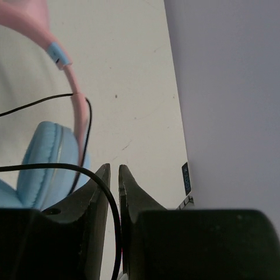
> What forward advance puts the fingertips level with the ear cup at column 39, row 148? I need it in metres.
0.032 m
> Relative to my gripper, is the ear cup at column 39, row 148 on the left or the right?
left
